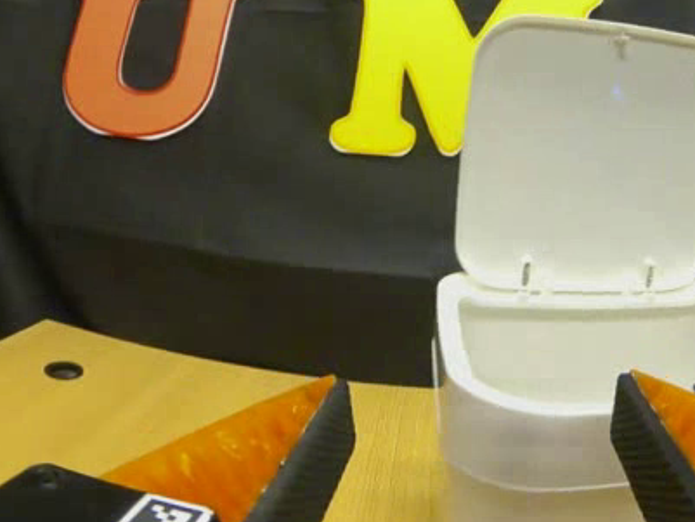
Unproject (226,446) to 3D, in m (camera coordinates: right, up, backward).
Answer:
(-0.030, -0.048, -0.120)

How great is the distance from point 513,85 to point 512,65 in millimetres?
14

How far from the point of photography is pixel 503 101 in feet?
0.996

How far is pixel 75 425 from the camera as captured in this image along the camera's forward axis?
53.2cm

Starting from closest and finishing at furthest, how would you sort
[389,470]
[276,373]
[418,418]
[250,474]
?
1. [250,474]
2. [389,470]
3. [418,418]
4. [276,373]

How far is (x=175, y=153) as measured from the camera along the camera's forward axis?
2.377ft

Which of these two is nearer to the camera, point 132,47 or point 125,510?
point 125,510

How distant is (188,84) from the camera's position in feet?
2.336

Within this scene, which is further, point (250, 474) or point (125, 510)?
point (250, 474)

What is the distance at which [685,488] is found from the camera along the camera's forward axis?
0.285ft

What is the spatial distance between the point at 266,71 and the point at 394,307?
0.384 meters

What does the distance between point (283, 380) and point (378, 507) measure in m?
0.290

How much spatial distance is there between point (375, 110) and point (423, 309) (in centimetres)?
28.9

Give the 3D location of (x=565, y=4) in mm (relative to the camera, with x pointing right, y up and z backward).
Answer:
(267, 368, -591)

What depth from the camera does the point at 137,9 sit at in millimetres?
702

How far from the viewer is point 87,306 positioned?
31.18 inches

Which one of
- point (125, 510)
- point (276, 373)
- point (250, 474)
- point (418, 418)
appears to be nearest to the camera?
point (125, 510)

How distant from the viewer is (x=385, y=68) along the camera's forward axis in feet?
2.157

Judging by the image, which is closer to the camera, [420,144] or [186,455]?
[186,455]

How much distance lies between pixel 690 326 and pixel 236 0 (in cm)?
70.7

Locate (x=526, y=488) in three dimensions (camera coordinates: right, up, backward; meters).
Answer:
(0.059, -0.100, -0.186)

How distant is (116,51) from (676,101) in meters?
0.737

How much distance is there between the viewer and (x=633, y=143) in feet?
0.980
